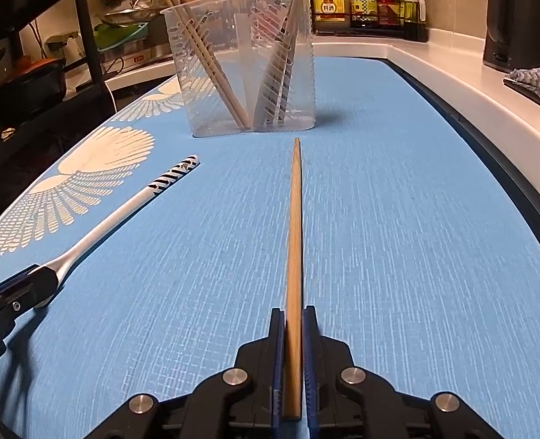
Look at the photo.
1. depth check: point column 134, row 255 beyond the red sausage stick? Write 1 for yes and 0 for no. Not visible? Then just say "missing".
missing
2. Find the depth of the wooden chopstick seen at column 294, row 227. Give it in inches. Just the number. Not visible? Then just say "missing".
6.9
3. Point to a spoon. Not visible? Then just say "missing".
column 118, row 216
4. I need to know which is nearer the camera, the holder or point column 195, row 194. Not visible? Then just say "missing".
point column 195, row 194
